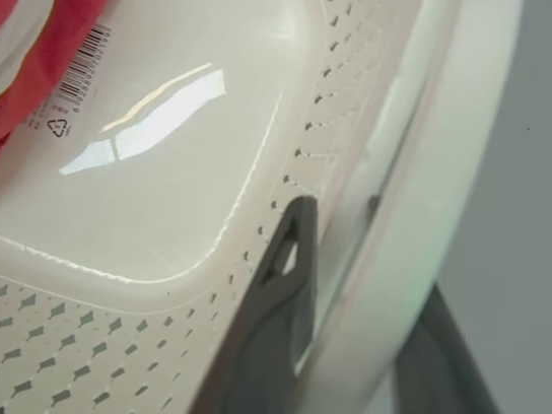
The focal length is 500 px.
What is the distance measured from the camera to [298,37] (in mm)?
262

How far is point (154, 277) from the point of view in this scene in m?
0.267

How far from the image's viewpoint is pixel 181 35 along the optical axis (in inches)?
10.37

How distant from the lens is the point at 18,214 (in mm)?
258

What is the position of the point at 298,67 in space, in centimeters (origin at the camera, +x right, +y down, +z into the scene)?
(1.2, -7.5, 26.6)

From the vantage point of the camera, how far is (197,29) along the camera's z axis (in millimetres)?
264

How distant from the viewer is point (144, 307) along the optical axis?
25.8cm

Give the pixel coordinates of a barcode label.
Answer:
(76,74)

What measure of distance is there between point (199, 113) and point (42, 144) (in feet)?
0.254

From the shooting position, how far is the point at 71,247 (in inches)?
10.36

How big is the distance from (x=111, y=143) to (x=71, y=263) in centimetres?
6.3

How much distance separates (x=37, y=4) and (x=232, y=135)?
10.7cm

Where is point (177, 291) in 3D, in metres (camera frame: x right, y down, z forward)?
(-0.049, 0.042, 0.261)

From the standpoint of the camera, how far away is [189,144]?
270mm

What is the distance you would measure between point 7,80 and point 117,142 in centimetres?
6.1
